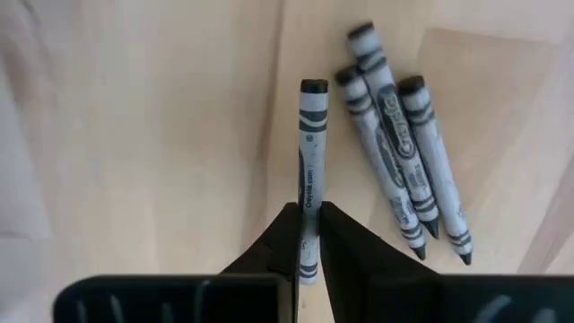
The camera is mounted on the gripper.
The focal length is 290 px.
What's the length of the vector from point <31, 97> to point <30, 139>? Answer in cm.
1.7 cm
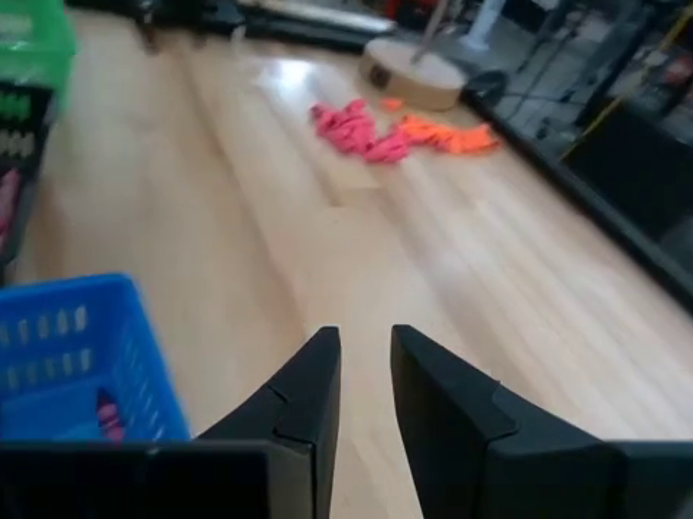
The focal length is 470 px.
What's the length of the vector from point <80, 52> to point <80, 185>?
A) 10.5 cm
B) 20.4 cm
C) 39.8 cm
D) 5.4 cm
B) 20.4 cm
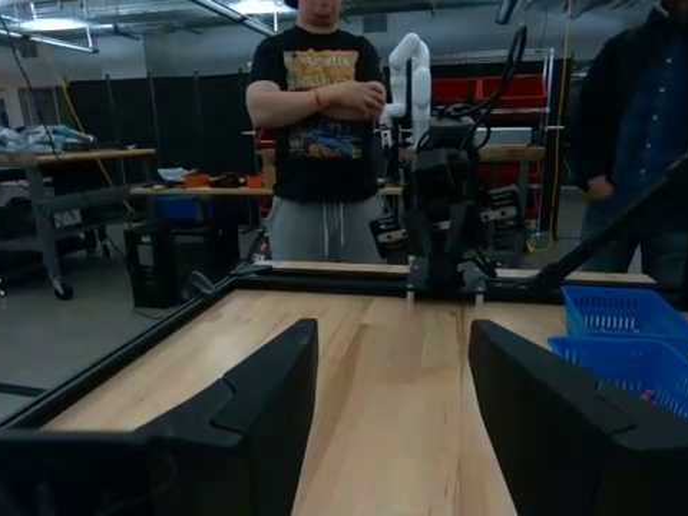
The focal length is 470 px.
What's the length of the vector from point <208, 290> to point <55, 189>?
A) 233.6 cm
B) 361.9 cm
B) 361.9 cm
